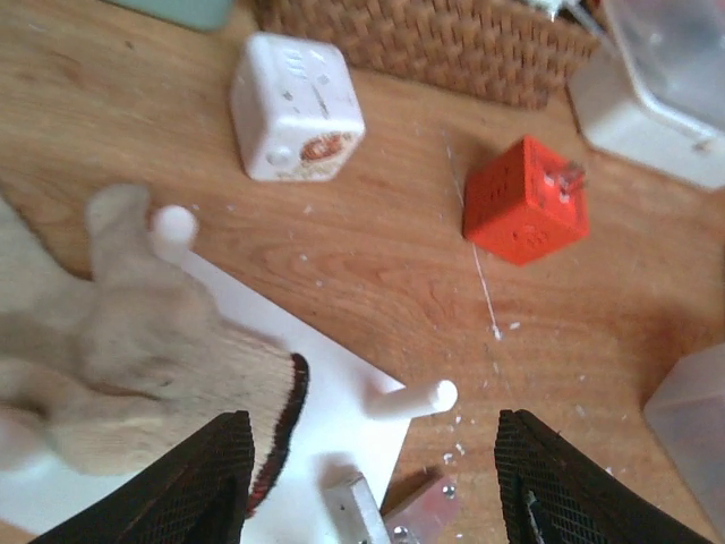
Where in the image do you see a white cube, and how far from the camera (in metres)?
(297, 108), 0.218 metres

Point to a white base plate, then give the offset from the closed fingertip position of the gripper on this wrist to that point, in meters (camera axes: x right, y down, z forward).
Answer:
(340, 419), offset (-0.015, 0.035, 0.119)

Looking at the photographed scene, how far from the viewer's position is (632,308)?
1.268 ft

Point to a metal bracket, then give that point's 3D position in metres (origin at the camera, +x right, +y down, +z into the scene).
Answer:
(419, 516), at (0.025, 0.119, 0.219)

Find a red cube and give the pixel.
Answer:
[527,202]

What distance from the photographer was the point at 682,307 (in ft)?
1.40

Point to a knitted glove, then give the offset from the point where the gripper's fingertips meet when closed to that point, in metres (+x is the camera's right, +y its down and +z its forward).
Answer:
(136, 351), offset (-0.090, -0.005, 0.073)

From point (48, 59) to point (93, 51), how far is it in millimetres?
23

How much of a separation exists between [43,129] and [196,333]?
0.453 ft

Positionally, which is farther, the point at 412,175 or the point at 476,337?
the point at 412,175

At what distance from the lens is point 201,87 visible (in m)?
0.26

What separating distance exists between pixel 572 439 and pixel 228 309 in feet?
0.79

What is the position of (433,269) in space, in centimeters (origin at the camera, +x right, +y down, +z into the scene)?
(4.2, -0.6, 29.6)

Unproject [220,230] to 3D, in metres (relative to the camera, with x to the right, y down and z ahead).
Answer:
(-0.080, -0.025, 0.237)

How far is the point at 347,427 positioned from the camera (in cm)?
21.4

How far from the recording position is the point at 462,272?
1.008ft

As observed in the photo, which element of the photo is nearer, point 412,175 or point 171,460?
point 171,460

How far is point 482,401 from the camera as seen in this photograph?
0.27m

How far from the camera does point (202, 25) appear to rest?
0.27 meters

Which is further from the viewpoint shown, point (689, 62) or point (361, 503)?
point (689, 62)

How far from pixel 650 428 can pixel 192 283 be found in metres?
0.35

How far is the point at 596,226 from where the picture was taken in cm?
40.9
